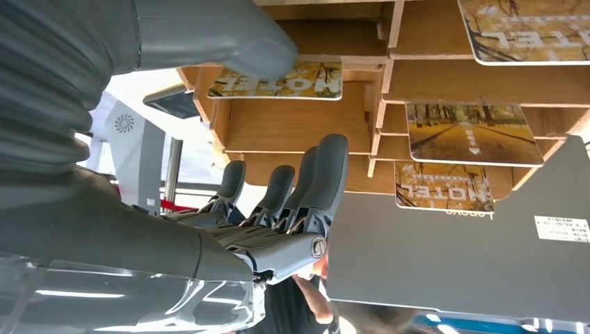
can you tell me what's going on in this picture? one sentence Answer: a grey robot hand is in front of a wooden rack with compartments holding printed cards, seen upside down.
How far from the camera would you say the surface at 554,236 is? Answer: About 43.5 centimetres.
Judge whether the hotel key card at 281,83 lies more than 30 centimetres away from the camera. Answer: Nope.
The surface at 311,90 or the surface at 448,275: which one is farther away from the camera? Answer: The surface at 448,275.
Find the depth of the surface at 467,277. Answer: About 41.6 centimetres.
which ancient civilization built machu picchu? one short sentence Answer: the inca built machu picchu.
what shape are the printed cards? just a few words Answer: rectangular with rounded corners
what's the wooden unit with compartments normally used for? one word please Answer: storage
